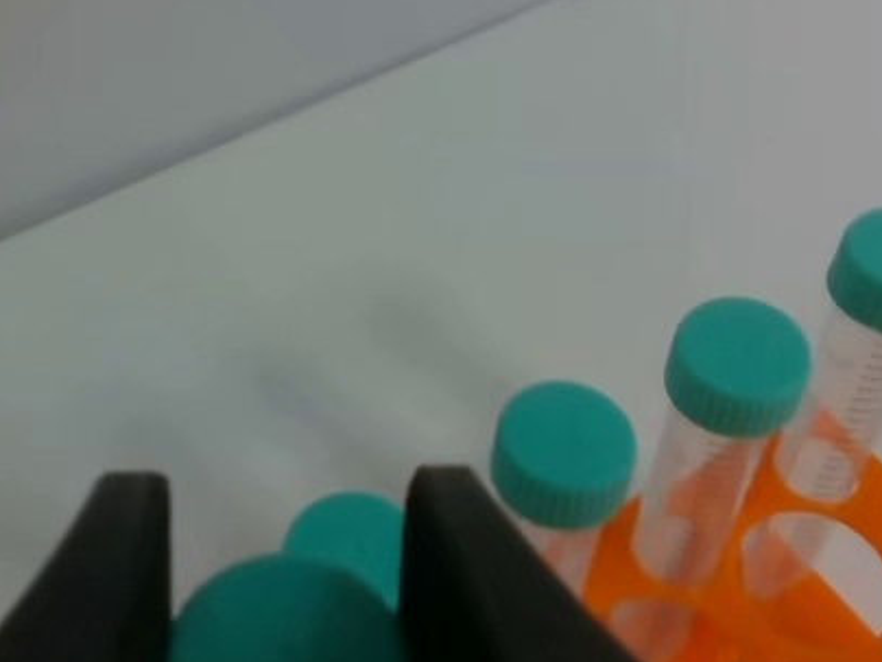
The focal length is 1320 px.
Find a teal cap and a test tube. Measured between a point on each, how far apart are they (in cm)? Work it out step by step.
Teal cap: pixel (564, 442), depth ≈ 22.4 cm
Test tube: pixel (739, 355), depth ≈ 22.8 cm
Difference across the image ≈ 3.4 cm
Depth difference = 22.8 - 22.4 = 0.4 cm
Total distance = √(difference across the image² + depth difference²) = √(3.4² + 0.4²) = 3.4 cm
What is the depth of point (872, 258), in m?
0.24
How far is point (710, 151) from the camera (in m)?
0.47
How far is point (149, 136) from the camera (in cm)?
47.2
